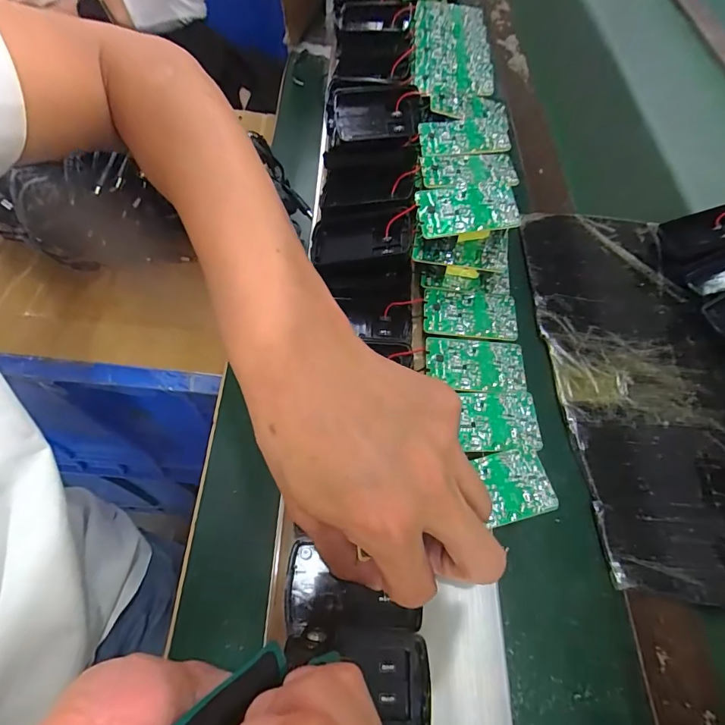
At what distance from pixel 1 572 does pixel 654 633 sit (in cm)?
42.4

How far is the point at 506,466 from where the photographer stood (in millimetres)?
242

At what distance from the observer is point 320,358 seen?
186 mm

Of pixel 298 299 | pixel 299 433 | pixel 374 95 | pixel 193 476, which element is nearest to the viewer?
pixel 299 433

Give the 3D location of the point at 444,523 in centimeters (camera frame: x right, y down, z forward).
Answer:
(3.4, 6.7, 17.7)

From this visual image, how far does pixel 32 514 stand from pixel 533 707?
0.344 metres

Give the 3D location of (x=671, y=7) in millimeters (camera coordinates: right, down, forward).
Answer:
(521, -598, 718)

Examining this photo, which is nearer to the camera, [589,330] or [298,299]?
[298,299]

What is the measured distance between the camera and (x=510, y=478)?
239 mm

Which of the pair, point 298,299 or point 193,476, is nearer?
point 298,299

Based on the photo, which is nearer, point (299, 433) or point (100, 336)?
point (299, 433)

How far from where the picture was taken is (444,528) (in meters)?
0.177

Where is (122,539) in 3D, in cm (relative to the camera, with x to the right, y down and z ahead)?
(-23.0, 17.0, 40.8)

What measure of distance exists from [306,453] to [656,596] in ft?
0.880

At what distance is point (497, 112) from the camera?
323mm

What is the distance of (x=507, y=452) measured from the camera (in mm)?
246

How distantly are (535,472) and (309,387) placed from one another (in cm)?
14.3

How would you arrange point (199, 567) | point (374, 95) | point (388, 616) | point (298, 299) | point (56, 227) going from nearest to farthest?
1. point (298, 299)
2. point (388, 616)
3. point (199, 567)
4. point (374, 95)
5. point (56, 227)

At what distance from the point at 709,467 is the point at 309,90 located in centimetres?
57.8

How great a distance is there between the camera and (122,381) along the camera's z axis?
1.199ft

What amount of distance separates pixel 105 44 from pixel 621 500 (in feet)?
1.412

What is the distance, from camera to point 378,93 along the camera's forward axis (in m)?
0.341

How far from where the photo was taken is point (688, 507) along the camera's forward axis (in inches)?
12.04
